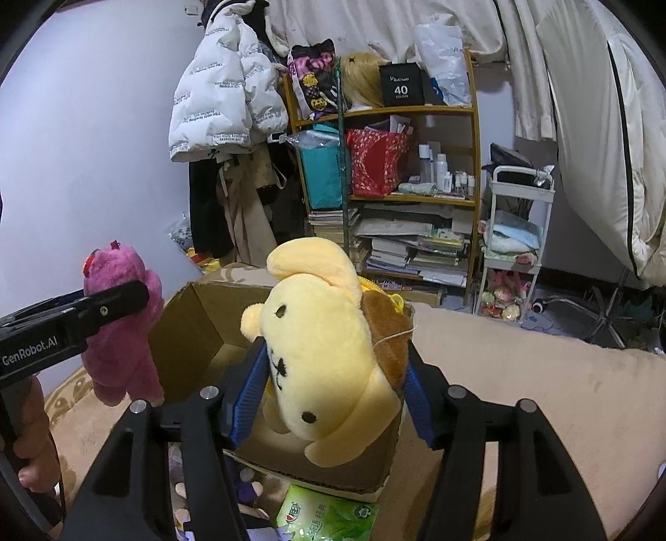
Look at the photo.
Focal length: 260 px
Question: Which one's nearer, the surface at (x=456, y=144) or the yellow plush dog at (x=321, y=354)?
Answer: The yellow plush dog at (x=321, y=354)

Question: I'd like to know the distance between the bear at (x=121, y=333) and the surface at (x=171, y=192).
Answer: 1.207 m

Question: What depth would a depth sensor at the camera report for the surface at (x=508, y=216)?
Answer: 0.715 m

Question: What distance is the surface at (x=443, y=193) from the camera at?
Answer: 0.828 m

